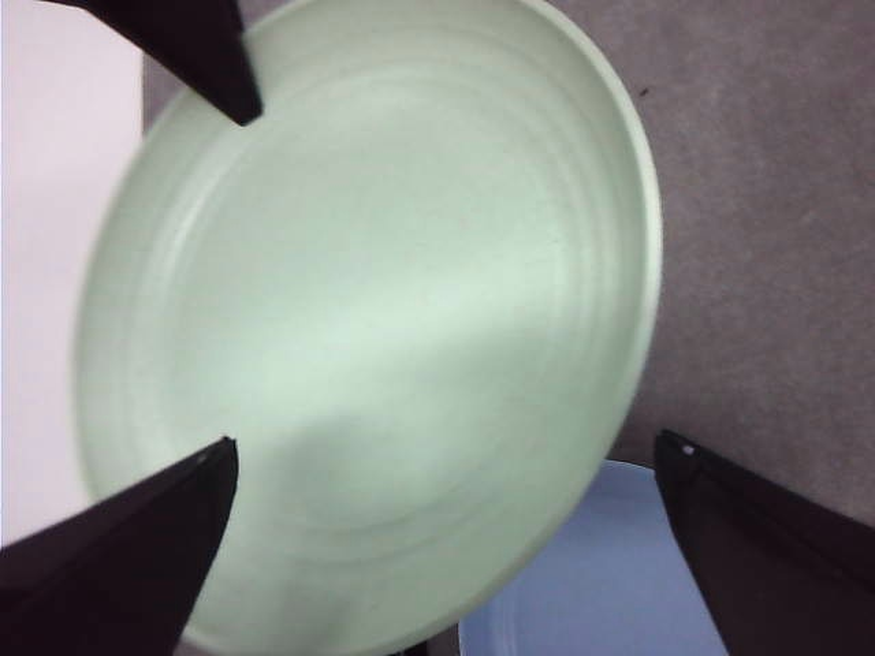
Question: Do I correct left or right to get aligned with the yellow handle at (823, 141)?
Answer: not found

